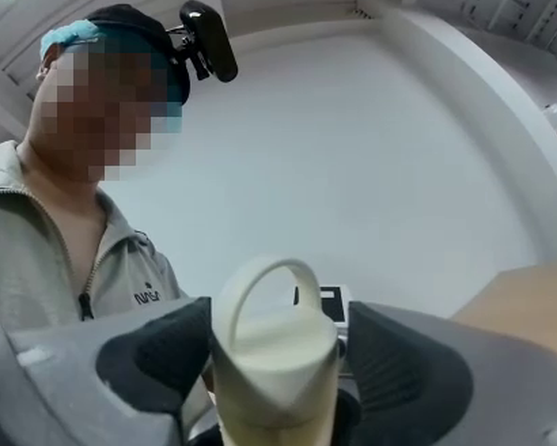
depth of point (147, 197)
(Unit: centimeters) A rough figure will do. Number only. 82
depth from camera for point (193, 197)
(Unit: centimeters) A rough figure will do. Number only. 80
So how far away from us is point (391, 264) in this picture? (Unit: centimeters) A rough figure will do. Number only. 68
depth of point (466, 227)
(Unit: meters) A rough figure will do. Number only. 0.69
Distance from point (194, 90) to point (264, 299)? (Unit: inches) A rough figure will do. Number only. 45
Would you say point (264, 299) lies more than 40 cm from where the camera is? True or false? true
